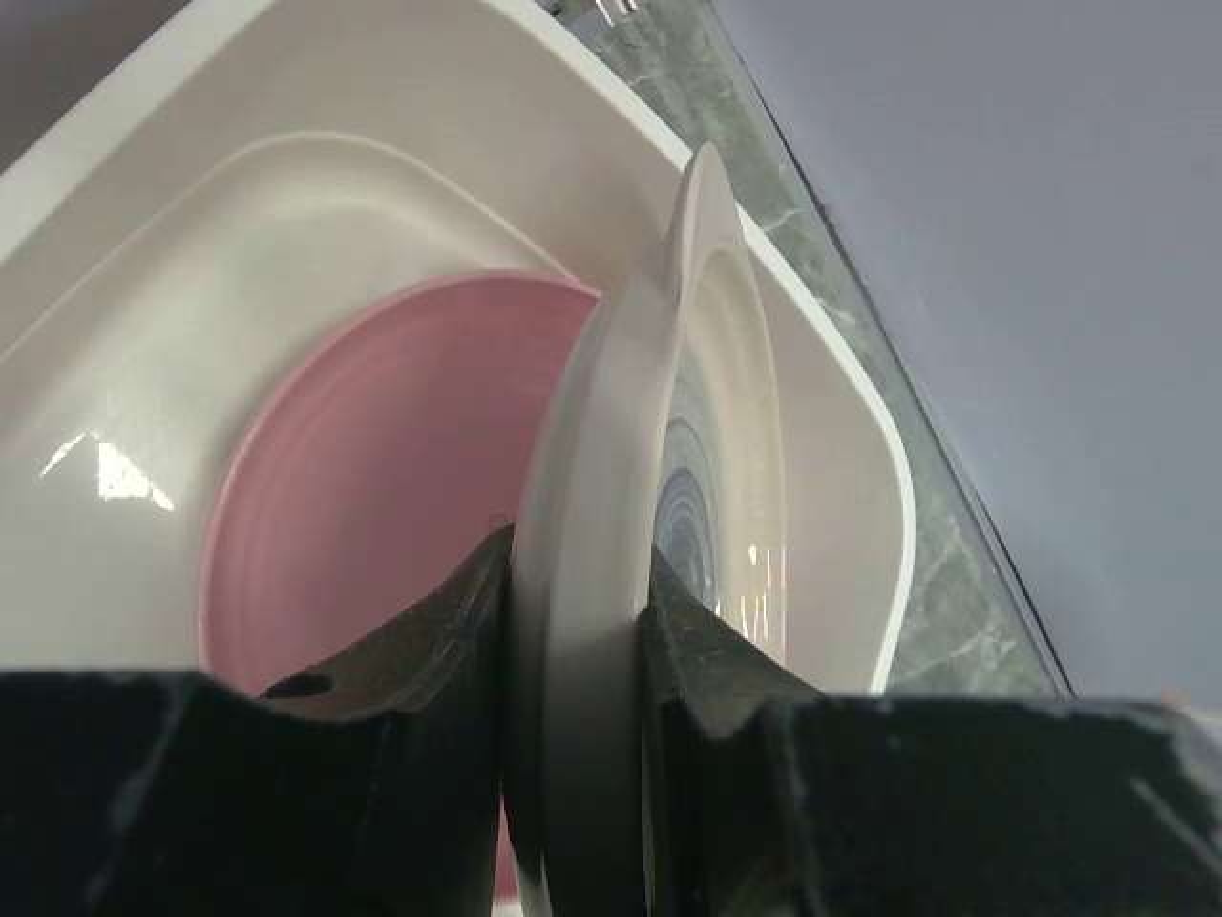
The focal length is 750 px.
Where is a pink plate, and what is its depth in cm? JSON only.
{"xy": [384, 457], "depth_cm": 22.9}
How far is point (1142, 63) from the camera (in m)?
0.282
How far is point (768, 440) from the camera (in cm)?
24.6
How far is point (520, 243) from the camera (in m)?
0.254
